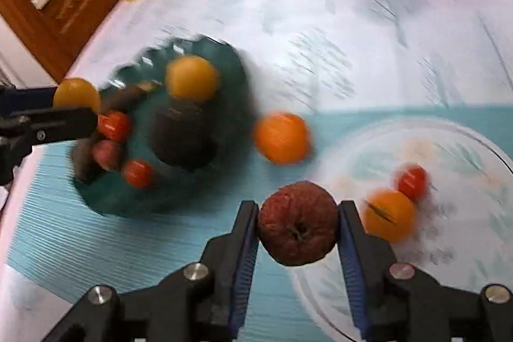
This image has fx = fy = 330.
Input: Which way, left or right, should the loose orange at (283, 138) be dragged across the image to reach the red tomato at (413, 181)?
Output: right
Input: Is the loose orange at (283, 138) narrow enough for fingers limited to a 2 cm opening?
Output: no
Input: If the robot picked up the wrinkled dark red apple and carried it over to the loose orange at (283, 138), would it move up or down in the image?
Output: up
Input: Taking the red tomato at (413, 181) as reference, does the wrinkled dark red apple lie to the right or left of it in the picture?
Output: left
